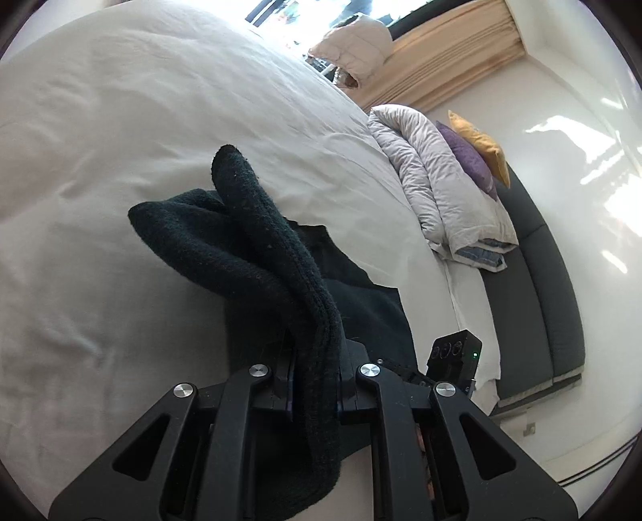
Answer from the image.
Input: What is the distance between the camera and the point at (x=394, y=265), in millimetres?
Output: approximately 615 millimetres
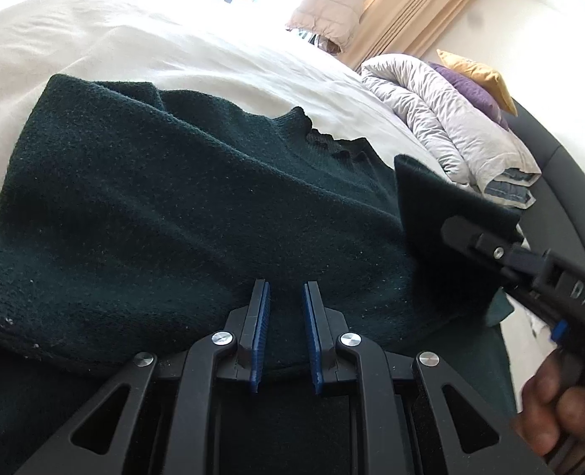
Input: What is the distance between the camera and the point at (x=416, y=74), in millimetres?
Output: approximately 946 millimetres
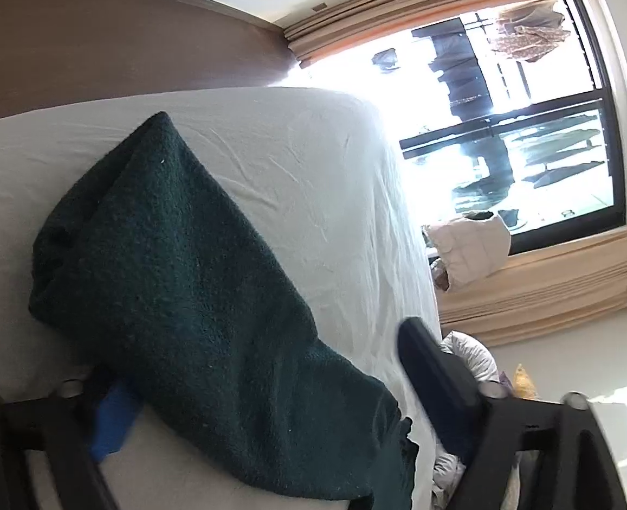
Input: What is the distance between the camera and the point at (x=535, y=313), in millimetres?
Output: approximately 2282 millimetres
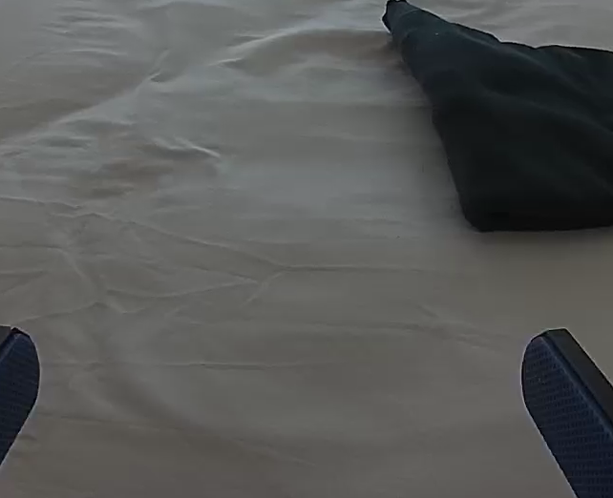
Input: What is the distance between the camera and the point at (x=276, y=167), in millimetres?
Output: approximately 463 millimetres
